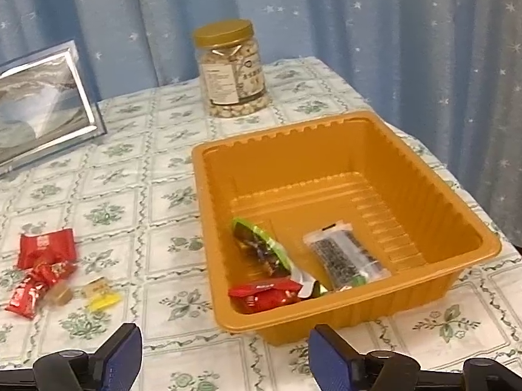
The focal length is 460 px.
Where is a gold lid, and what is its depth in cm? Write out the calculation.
Position in the image: (231, 31)
Edges: (193, 38), (253, 28)
Span in pixels = √((253 - 193)² + (38 - 28)²) = 61 px
Real span ≈ 9.1 cm
Depth = focal length · real span / span in pixels = 460 · 9.1 / 61 = 68.6 cm
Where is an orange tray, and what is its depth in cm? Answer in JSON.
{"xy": [298, 179], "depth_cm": 51.8}
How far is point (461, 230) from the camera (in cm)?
32.8
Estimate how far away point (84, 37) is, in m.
0.842
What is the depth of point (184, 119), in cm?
73.5
